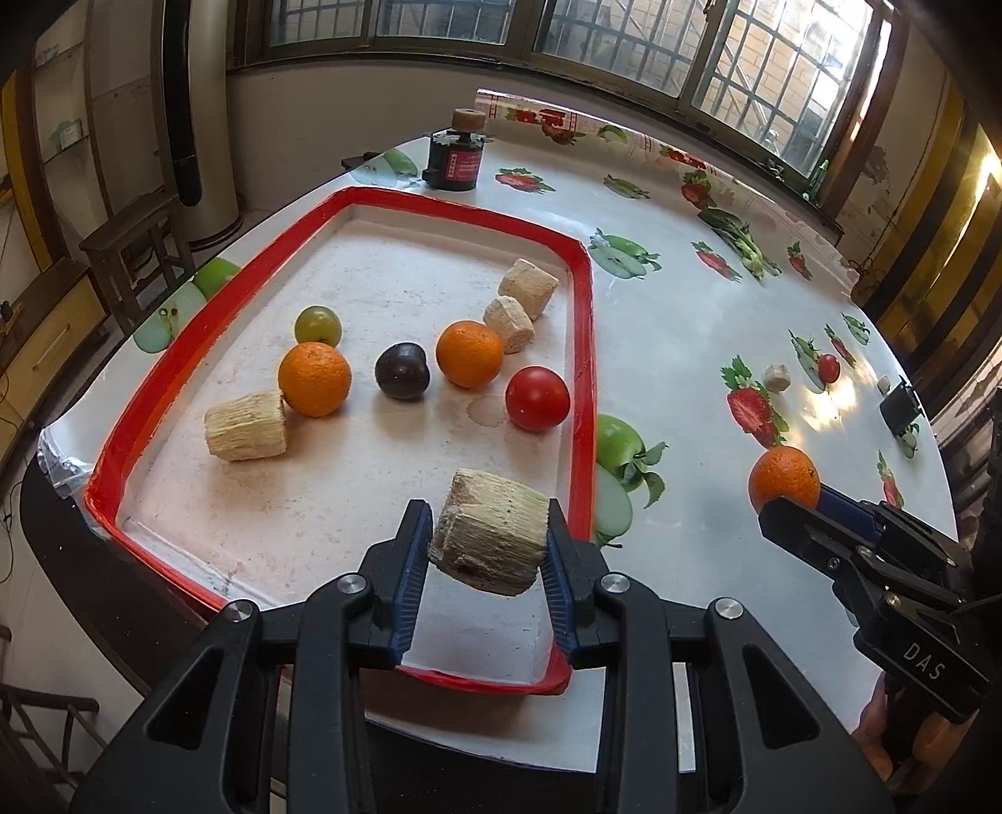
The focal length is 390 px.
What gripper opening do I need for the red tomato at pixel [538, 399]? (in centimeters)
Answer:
approximately 3.2 cm
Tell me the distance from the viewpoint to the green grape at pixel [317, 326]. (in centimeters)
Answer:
approximately 18.1 cm
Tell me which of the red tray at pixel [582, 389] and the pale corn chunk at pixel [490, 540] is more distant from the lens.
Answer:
the red tray
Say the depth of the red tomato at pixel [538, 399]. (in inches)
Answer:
approximately 7.1 in
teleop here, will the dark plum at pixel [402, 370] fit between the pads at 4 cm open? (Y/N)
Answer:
Y
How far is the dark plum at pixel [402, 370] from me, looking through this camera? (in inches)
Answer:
approximately 7.0 in
